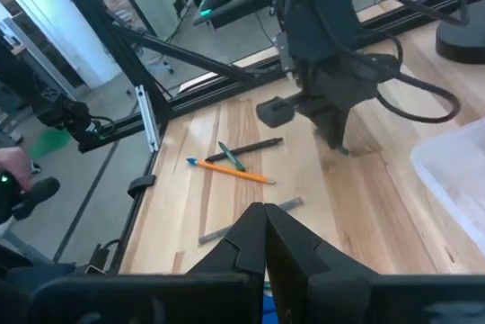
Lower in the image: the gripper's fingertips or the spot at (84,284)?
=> the spot at (84,284)
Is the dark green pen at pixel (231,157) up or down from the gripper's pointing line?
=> down
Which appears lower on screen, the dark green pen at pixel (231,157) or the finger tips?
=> the finger tips
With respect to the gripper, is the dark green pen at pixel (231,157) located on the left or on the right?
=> left
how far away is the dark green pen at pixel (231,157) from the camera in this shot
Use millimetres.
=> 497 millimeters
